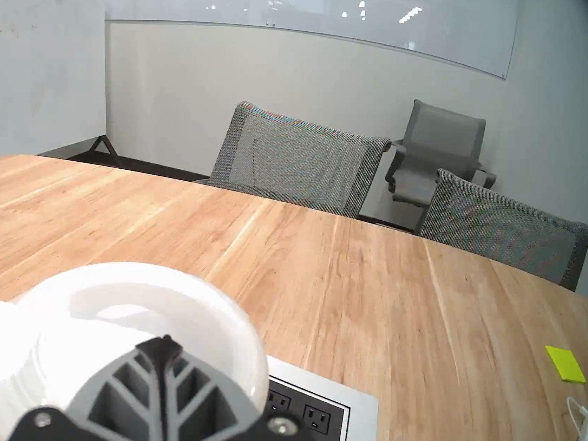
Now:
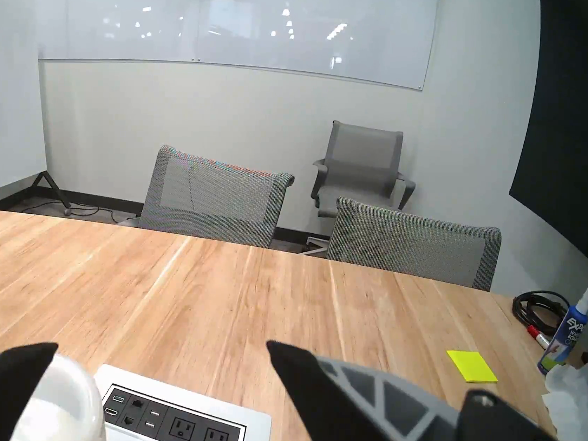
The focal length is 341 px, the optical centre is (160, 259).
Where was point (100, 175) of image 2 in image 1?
[160, 142]
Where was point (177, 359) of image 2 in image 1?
[264, 325]
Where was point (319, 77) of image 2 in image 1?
[400, 53]
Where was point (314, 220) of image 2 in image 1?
[384, 206]
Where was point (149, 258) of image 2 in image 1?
[225, 216]
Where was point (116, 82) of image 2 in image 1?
[184, 45]
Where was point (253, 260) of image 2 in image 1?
[341, 229]
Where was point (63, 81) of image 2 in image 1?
[128, 43]
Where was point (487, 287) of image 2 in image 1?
[573, 287]
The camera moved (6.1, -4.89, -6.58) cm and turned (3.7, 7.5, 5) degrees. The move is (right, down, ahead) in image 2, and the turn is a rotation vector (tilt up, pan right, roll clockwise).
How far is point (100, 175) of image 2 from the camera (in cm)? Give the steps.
In image 1: (160, 142)
Lens distortion: small
Corrected for the turn = (160, 142) rotated by (-3.7, -7.5, -5) degrees = (106, 167)
Shift in y = 167 − 175 = -8 px, too small to triangulate
Depth ≈ 293.8 cm
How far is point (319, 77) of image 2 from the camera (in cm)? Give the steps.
In image 1: (400, 53)
Lens distortion: too large to triangulate
Depth ≈ 205.2 cm
